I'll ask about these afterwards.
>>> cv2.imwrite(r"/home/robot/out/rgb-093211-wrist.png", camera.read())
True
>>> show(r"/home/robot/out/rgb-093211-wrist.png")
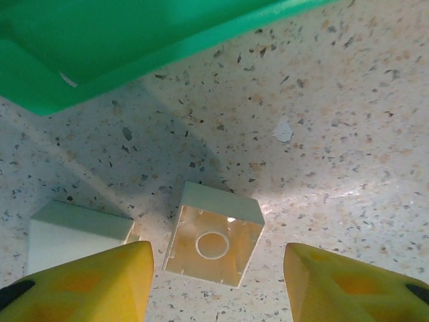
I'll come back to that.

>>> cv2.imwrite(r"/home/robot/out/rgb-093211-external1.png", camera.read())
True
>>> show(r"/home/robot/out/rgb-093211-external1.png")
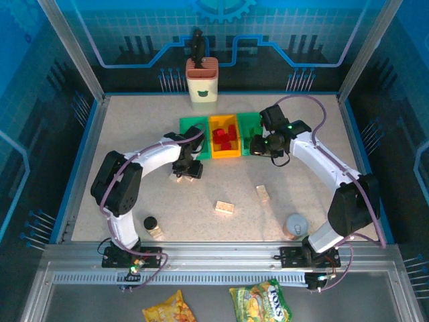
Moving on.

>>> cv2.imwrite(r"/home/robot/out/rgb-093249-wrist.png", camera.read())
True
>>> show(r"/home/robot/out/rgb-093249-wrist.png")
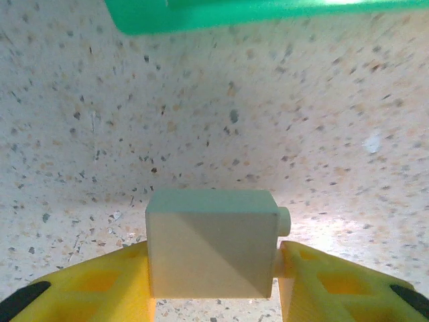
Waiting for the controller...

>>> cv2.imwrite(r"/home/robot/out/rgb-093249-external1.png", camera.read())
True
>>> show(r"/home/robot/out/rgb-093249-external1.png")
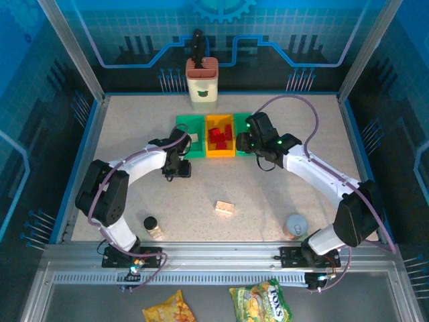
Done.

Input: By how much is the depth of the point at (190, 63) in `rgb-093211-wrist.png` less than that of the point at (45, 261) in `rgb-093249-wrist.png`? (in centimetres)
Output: 2.4
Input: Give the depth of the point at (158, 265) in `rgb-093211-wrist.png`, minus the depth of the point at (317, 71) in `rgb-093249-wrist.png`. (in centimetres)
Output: 2.1
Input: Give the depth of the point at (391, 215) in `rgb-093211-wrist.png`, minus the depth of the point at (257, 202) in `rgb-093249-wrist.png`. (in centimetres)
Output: 3.6
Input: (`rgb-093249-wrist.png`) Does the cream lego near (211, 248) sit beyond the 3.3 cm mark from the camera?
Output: yes
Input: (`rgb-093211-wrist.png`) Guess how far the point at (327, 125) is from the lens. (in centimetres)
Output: 10.6
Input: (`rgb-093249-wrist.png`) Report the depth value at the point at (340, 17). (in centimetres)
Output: 10.2
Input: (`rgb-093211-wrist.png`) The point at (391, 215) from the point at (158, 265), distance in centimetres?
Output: 11.3
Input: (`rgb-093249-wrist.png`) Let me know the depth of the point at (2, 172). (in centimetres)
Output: 11.0
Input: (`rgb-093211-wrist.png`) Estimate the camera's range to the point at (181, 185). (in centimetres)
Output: 11.4
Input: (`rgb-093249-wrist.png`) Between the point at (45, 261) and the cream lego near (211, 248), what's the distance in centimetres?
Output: 9.2
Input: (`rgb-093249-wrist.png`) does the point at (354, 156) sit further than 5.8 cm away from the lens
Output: yes
